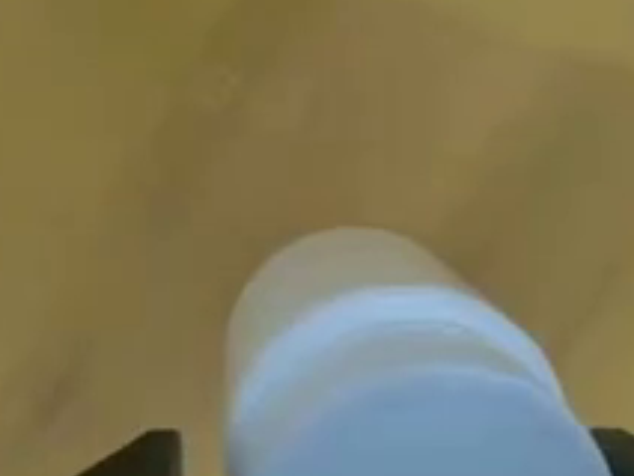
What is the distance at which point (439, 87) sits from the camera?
15.5cm

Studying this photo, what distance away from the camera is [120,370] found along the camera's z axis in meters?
0.16

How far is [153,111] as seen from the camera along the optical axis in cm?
15.2

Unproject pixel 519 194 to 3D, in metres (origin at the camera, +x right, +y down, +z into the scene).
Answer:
(0.033, -0.007, 0.158)

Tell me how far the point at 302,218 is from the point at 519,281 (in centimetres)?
3.8

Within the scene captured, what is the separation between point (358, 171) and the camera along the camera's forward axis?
15.6 cm

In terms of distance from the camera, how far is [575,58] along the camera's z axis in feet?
0.51

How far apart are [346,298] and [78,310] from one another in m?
0.07

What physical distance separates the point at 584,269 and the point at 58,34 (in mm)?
93

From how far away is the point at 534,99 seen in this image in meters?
0.16

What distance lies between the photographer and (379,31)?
0.501 ft

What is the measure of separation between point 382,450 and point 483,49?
0.09 metres

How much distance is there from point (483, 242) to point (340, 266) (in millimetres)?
33

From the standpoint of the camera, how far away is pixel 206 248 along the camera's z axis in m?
0.16

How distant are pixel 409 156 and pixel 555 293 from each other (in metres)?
0.03

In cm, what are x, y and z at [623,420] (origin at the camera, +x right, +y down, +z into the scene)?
(5.3, 3.2, 16.5)

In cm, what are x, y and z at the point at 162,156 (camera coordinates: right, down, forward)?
(-2.5, -1.3, 15.3)

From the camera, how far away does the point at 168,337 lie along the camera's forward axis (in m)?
0.16
